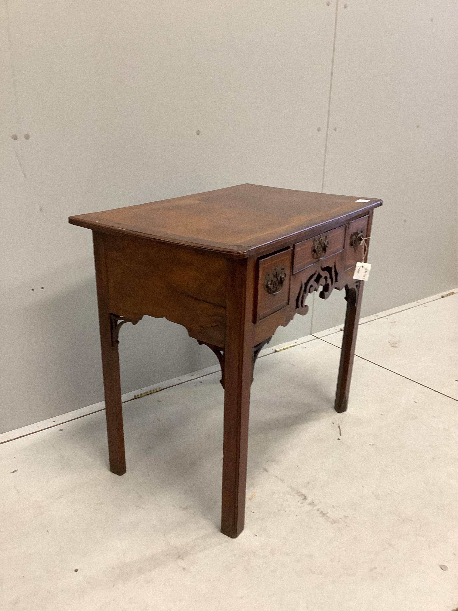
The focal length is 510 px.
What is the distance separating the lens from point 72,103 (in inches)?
63.1

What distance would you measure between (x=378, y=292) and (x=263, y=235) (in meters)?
1.85

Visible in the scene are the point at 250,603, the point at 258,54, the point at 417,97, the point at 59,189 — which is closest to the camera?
the point at 250,603

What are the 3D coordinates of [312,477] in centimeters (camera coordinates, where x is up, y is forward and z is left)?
(-53, 160, -26)

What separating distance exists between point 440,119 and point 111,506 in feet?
8.30

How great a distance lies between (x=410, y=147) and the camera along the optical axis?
270 cm

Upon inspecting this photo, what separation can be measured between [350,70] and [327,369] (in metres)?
1.33

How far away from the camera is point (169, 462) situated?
5.43 feet

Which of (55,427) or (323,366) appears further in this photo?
(323,366)

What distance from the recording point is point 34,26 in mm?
1477

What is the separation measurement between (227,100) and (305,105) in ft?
1.34

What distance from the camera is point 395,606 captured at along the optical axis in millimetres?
1184

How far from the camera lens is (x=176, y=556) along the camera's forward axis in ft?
4.26

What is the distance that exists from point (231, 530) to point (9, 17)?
1.53 meters

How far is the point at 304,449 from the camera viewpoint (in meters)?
1.74

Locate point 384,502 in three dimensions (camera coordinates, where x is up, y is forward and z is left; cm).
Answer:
(-58, 151, -46)

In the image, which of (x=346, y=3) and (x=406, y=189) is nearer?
(x=346, y=3)

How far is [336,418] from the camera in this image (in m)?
1.92

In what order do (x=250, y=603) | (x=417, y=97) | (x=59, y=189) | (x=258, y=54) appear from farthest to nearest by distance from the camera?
(x=417, y=97) → (x=258, y=54) → (x=59, y=189) → (x=250, y=603)

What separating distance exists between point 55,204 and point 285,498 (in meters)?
1.16

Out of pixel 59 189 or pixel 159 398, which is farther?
pixel 159 398

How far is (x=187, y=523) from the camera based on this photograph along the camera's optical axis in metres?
1.41

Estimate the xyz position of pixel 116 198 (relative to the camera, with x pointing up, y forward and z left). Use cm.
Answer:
(37, 178, 39)
